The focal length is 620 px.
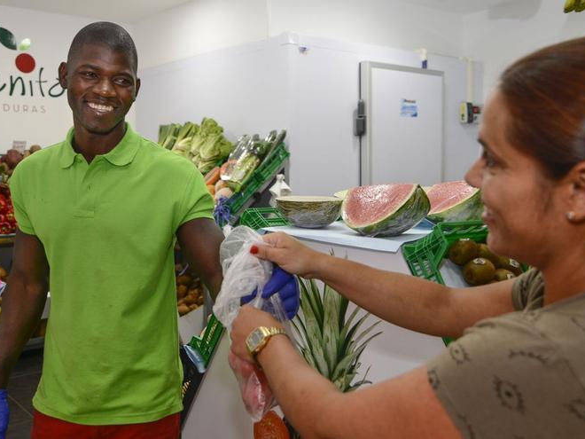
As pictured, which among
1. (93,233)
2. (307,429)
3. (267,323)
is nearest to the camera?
(307,429)

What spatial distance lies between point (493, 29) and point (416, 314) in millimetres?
5910

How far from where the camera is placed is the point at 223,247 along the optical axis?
166 centimetres

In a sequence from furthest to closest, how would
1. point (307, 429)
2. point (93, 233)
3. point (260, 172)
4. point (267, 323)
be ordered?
point (260, 172) > point (93, 233) > point (267, 323) > point (307, 429)

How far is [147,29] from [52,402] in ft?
18.8

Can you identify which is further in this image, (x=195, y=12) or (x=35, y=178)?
(x=195, y=12)

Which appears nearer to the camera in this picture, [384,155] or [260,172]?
[260,172]

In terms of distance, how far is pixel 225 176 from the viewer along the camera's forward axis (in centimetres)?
467

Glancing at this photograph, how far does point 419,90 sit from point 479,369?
5323 mm

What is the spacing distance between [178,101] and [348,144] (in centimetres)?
187

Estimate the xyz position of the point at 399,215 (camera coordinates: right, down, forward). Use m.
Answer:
(0.39, -0.01, 2.32)

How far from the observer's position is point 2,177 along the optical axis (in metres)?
5.41

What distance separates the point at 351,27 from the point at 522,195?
5190 millimetres

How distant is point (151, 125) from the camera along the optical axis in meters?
6.64

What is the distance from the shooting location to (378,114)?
5.53m

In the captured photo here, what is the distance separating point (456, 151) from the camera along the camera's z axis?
6625mm

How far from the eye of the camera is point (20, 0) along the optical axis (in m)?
5.95

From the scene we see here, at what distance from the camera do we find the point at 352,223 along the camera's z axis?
2510 mm

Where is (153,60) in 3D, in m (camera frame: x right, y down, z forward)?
(-1.51, -1.72, 6.68)

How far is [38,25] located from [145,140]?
5.26 m

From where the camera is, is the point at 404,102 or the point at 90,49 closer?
the point at 90,49

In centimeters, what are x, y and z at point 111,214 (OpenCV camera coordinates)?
(-50, -1, 171)

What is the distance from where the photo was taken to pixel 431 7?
6.52 meters
